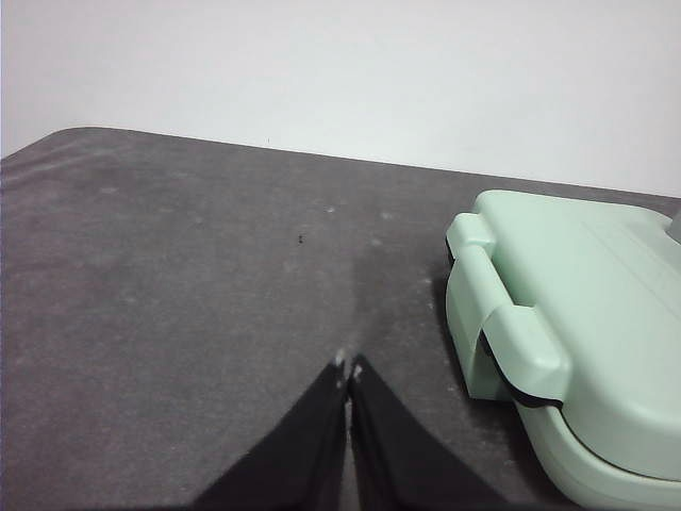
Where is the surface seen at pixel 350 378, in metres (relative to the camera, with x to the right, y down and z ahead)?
(0.000, 0.027, 0.106)

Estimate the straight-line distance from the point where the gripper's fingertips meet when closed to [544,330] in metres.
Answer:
0.156

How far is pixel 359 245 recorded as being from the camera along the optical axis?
0.470m

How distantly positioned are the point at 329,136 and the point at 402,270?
33.0 centimetres

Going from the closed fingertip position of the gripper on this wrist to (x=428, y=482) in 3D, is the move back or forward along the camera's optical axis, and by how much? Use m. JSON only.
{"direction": "back", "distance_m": 0.053}

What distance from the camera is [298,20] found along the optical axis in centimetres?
62.6

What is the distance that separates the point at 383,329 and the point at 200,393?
137 mm

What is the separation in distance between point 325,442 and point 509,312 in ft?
0.648

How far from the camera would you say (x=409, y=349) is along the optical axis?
34.0cm

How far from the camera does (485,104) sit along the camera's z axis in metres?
0.687

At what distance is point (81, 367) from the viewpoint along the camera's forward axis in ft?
0.943

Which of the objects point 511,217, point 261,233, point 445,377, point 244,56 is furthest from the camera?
point 244,56

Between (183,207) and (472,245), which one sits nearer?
(472,245)

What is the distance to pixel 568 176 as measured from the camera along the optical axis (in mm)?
740

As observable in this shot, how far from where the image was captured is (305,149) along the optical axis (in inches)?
27.73

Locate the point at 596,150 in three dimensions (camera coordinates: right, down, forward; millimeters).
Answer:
(367, -156, 721)

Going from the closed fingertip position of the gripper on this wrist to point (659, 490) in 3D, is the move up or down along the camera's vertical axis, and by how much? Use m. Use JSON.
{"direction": "down", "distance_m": 0.073}

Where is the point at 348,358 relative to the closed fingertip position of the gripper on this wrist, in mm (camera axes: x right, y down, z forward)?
(-1, 39, 201)

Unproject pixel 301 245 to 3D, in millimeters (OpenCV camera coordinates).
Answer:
(-44, -10, 456)

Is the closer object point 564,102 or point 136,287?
point 136,287

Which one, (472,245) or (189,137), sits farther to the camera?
(189,137)

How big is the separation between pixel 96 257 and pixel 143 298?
0.074 meters

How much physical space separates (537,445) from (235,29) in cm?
59.6

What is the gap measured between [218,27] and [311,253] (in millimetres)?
371

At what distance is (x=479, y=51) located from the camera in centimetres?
65.2

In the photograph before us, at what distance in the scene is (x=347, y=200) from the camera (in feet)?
1.855

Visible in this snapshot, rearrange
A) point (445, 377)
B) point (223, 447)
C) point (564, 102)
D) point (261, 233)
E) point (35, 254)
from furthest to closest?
point (564, 102), point (261, 233), point (35, 254), point (445, 377), point (223, 447)
